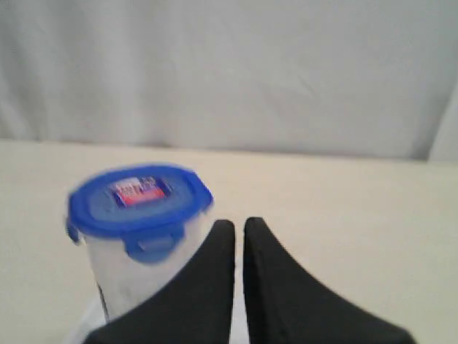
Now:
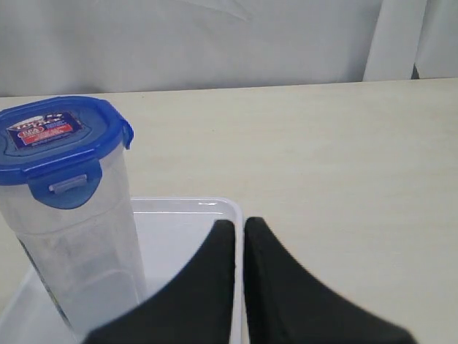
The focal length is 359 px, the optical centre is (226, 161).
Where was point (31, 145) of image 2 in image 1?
[129, 206]
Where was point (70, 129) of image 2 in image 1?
[162, 194]
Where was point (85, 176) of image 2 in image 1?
[170, 238]
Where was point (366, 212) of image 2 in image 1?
[428, 305]
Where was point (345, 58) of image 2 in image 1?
[410, 137]
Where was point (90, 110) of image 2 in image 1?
[178, 177]
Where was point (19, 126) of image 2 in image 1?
[120, 189]
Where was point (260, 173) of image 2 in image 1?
[316, 246]
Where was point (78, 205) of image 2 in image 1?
[161, 262]
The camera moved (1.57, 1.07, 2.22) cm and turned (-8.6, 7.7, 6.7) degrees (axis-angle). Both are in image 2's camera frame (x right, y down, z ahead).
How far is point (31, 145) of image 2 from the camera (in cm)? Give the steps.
In image 1: (129, 206)
Lens distortion: small
Corrected for the turn = (129, 206) rotated by (8.6, -7.7, -6.7) degrees = (79, 167)
Disparity in x = 79 - 31 = 48 px
Pixels from centre = 79 - 226 = -147 px
Depth = (focal length · move right - pixels from centre · move ahead) / disparity = (359 · 1.57 - (-147) · 2.22) / 48 = (563.63 - (-326.34)) / 48 = 889.97 / 48 = 18.5 cm
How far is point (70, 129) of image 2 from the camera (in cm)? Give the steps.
In image 1: (162, 194)
Lens distortion: small
Corrected for the turn = (162, 194) rotated by (8.6, -7.7, -6.7) degrees = (112, 151)
Disparity in x = 112 - 70 = 42 px
Pixels from centre = 112 - 226 = -114 px
Depth = (focal length · move right - pixels from centre · move ahead) / disparity = (359 · 1.57 - (-114) · 2.22) / 42 = (563.63 - (-253.08)) / 42 = 816.71 / 42 = 19.4 cm
